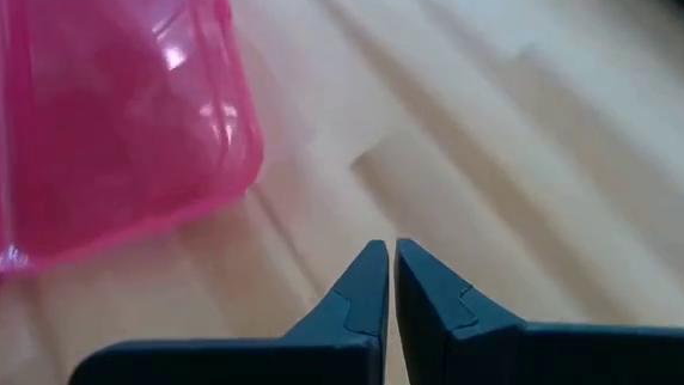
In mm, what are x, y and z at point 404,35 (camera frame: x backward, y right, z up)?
(-215, 35, 88)

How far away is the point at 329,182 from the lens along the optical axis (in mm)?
199

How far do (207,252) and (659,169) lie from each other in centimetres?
22.3

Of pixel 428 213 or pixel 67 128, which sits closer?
pixel 428 213

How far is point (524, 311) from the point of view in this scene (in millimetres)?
171

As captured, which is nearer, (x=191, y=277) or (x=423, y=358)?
(x=423, y=358)

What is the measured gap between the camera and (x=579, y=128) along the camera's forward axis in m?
0.189

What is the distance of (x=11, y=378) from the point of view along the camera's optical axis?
0.191 meters

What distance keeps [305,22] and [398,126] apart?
3.37 inches

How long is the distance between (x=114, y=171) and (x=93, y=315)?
2.87 inches

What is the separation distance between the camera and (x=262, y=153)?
208 mm

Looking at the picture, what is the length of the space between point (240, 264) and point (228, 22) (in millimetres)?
142

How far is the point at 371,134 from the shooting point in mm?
202

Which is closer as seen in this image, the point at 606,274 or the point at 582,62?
the point at 606,274

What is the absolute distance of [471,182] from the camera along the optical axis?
189 mm

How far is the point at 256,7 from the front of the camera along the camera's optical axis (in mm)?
233

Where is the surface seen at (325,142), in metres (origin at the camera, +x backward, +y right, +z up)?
(-0.205, -0.008, 0.026)
